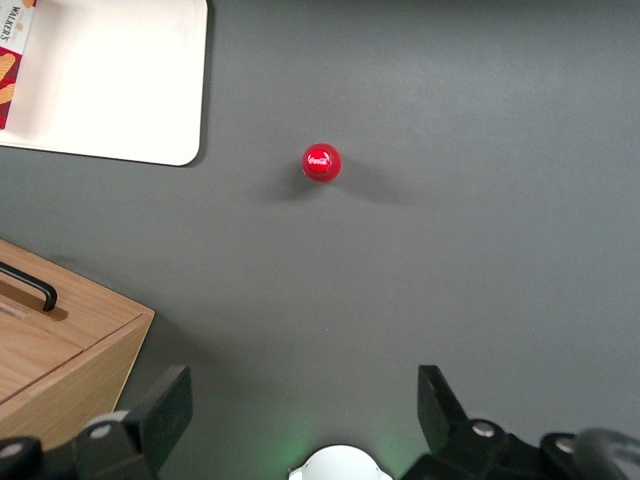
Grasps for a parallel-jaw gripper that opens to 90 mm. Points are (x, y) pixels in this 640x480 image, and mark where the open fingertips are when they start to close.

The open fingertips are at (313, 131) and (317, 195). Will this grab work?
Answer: Yes

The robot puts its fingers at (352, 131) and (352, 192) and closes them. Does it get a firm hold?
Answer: No

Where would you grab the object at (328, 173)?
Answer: [[299, 179], [343, 148]]

